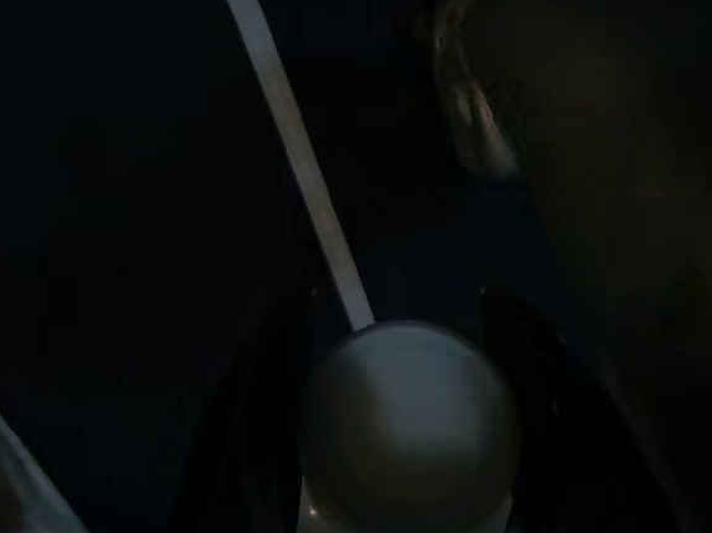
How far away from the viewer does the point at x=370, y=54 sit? Approx. 243 mm
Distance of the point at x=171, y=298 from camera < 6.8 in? Nope
